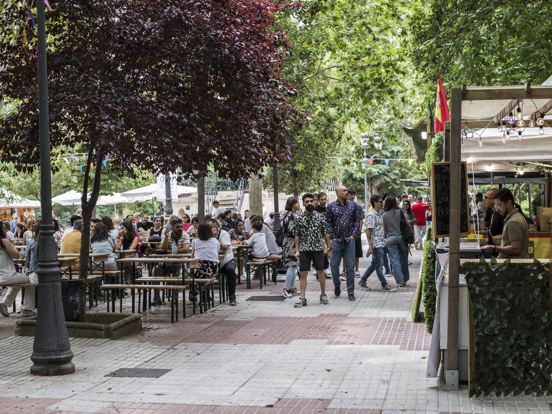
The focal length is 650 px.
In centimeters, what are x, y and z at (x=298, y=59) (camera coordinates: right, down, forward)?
(69, -458, 2005)

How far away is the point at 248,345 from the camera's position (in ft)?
29.1

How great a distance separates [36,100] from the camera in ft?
30.8

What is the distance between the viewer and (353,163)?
2771 centimetres

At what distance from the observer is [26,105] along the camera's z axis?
9444 millimetres

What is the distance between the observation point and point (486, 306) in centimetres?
605

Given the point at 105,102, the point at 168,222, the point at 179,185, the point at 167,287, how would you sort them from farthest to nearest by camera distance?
the point at 179,185 > the point at 168,222 > the point at 167,287 > the point at 105,102

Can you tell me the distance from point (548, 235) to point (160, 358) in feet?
27.7

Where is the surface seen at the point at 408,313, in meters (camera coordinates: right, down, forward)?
(2.23, 1.80, 10.88)

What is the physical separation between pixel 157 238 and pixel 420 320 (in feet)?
27.9

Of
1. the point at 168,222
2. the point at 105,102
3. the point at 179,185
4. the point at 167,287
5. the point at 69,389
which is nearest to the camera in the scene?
the point at 69,389

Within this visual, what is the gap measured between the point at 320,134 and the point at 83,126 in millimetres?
13843

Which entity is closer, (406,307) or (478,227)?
(478,227)

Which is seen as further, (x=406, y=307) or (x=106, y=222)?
(x=106, y=222)

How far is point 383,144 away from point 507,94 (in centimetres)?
4507

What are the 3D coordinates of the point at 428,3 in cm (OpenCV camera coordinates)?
(485, -648, 2060)

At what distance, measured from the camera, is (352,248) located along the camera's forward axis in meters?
12.7

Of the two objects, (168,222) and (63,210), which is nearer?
(168,222)

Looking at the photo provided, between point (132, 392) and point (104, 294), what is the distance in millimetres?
7691

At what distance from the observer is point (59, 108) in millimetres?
8966

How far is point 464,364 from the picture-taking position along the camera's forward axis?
6.32 m

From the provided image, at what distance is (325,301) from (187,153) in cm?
424

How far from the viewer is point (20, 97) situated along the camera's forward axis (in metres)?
9.68
